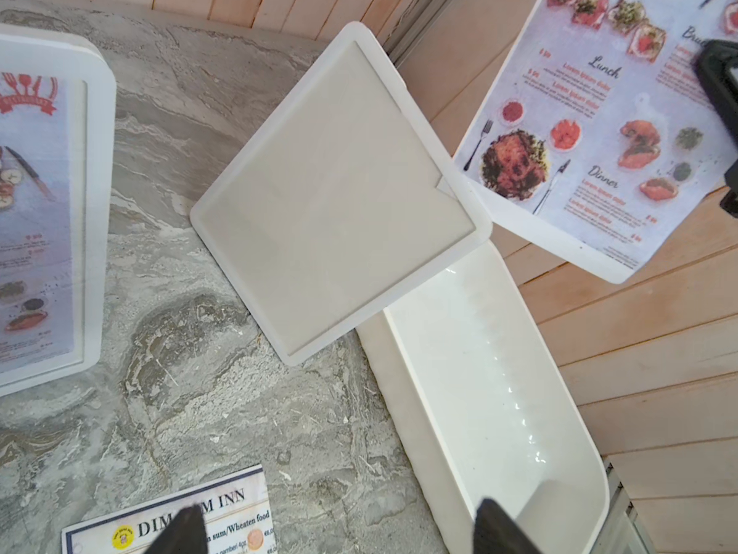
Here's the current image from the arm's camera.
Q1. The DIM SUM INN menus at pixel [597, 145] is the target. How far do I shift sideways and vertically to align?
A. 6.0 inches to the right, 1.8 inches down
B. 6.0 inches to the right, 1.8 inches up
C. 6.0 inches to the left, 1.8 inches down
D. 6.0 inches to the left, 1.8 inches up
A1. B

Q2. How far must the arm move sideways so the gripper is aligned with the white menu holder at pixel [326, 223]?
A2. 0.4 inches to the left

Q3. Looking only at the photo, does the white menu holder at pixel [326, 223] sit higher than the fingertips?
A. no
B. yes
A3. B

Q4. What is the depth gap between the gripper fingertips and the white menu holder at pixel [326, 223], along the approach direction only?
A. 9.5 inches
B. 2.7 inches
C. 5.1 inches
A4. A

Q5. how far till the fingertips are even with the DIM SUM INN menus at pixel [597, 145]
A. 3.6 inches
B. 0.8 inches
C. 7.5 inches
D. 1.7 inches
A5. C

